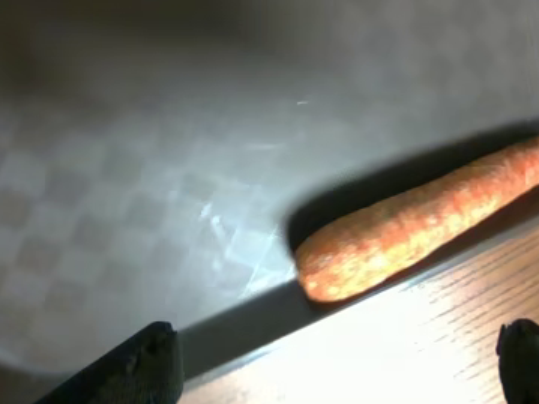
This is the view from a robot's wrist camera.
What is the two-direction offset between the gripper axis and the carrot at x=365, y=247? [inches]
0.4 inches right / 0.9 inches down
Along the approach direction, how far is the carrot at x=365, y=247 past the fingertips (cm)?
6.7 centimetres
